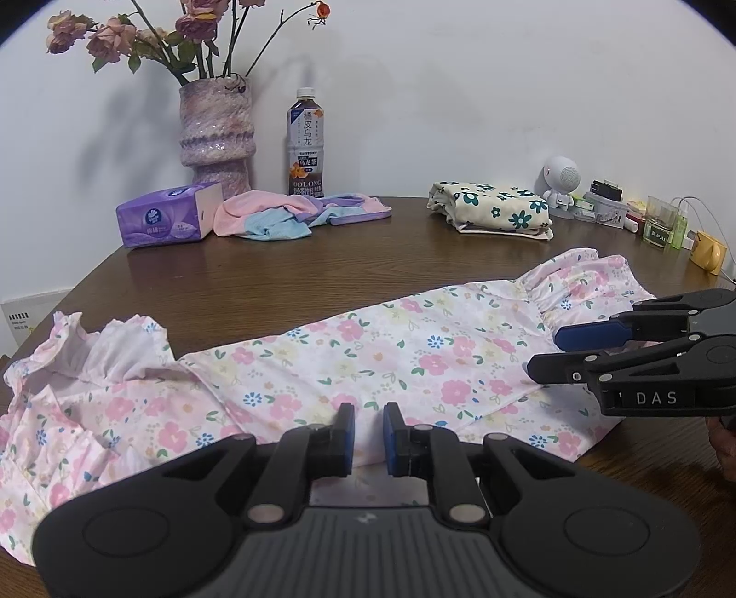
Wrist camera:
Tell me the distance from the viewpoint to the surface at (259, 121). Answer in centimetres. About 52.9 centimetres.
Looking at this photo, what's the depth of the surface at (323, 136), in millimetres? I'd estimate 563 millimetres.
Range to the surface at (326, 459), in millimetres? That's 97 millimetres.
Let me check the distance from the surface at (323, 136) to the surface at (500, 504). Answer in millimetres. About 649 millimetres apart.
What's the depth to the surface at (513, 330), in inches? It's roughly 9.1 inches from the lens.
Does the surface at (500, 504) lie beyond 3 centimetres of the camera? yes
